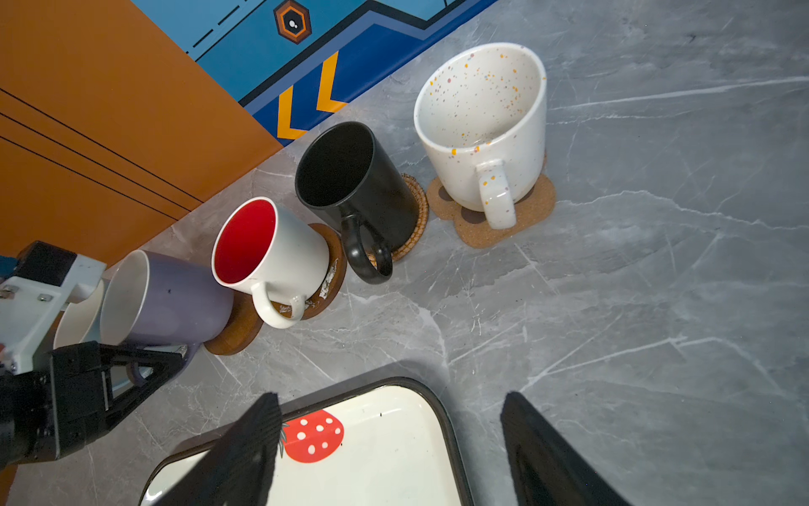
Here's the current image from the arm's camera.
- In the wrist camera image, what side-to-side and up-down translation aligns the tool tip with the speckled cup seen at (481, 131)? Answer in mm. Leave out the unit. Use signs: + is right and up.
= 88, 56
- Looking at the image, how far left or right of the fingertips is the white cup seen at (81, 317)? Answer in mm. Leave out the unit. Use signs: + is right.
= -364
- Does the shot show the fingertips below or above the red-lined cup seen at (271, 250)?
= below
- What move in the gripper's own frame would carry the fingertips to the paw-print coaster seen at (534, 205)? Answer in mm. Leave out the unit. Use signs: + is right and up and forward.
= 125, 4, 173
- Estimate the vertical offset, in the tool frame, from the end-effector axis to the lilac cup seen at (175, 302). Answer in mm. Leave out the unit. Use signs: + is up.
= -83
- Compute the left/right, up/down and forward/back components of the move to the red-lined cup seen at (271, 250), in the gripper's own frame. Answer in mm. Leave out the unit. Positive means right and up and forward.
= -103, -26, 155
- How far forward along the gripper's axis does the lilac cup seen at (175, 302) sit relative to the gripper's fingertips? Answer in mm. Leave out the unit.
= 163
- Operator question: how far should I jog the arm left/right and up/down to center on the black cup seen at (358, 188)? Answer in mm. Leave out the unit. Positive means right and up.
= -25, 27
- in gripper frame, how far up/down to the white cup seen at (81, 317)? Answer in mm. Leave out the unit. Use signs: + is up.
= -134
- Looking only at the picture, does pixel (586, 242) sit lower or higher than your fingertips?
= higher
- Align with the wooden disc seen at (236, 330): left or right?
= left
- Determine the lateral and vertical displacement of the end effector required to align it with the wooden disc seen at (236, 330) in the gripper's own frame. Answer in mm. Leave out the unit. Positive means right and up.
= -187, -153
